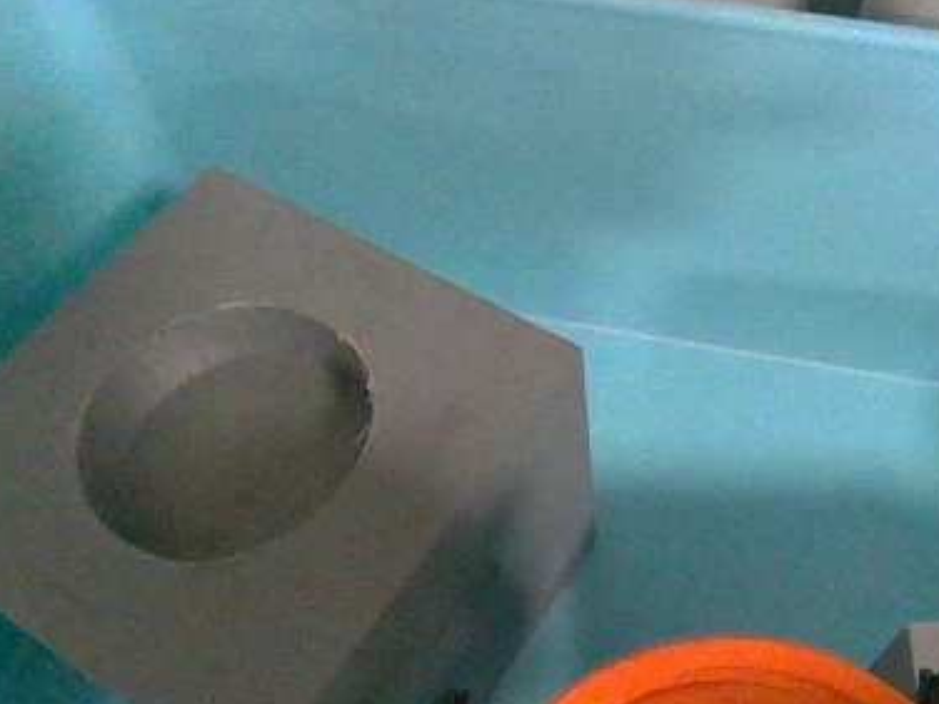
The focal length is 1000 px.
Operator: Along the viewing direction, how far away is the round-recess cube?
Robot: 6.9 inches
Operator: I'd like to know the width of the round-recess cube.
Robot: 4.6 inches
